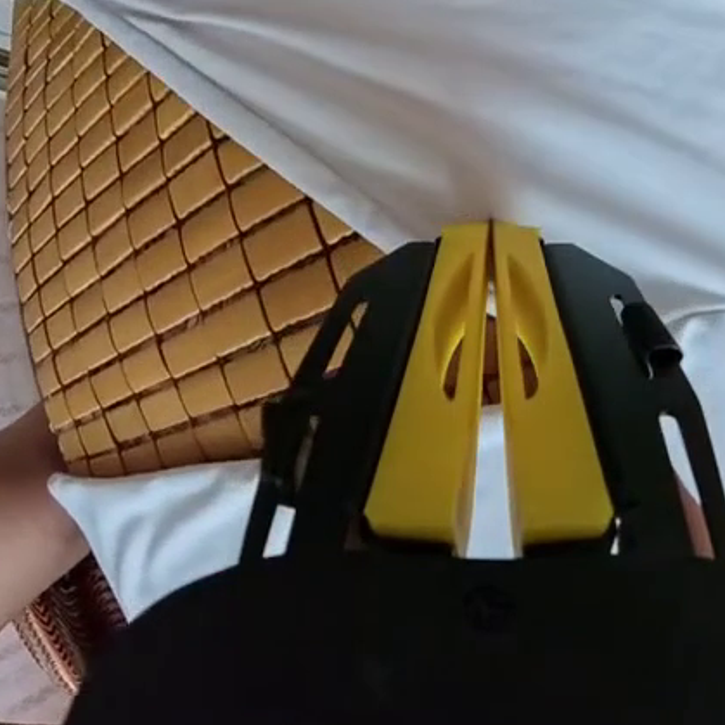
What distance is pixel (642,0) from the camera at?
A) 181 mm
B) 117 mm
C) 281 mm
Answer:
B
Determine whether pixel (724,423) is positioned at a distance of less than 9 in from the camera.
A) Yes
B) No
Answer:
A
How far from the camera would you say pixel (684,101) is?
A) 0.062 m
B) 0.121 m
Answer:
B
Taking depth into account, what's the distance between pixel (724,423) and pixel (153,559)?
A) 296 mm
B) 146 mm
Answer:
A
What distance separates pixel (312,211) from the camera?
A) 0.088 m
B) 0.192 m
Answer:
B
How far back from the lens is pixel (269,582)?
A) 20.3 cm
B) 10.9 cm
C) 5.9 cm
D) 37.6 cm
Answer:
C
